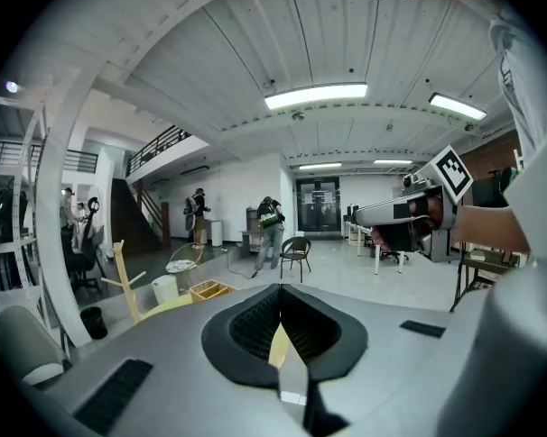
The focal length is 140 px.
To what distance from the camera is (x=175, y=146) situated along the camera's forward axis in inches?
114.15

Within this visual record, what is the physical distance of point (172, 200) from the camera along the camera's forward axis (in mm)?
4606

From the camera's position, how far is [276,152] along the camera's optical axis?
134.08 inches

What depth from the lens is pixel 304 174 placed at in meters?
5.343

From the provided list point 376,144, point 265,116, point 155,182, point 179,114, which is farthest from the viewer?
point 155,182

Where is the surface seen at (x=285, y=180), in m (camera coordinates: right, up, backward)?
(0.358, 1.131, -3.937)

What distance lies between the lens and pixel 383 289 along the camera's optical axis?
150.9 cm

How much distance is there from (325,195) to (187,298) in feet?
18.511

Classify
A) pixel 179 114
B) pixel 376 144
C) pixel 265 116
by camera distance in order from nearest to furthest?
pixel 179 114 → pixel 265 116 → pixel 376 144

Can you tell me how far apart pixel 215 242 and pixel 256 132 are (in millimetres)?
2953

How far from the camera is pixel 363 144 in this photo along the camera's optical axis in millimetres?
2928

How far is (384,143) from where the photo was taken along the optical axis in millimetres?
2682

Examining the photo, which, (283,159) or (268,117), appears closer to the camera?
(268,117)

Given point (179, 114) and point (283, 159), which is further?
point (283, 159)

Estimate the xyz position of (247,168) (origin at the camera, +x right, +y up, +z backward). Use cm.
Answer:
(-72.8, 139.3, -365.5)

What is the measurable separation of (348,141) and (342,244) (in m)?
3.112

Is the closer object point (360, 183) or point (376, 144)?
point (376, 144)

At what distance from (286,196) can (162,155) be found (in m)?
3.872

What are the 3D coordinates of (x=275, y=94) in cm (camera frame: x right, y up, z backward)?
(1.3, 143.1, -122.9)

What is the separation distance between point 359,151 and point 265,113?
302.8 cm

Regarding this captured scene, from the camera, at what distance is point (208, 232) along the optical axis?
4116 mm

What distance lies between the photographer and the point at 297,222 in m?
5.776

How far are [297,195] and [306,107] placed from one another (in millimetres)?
3998
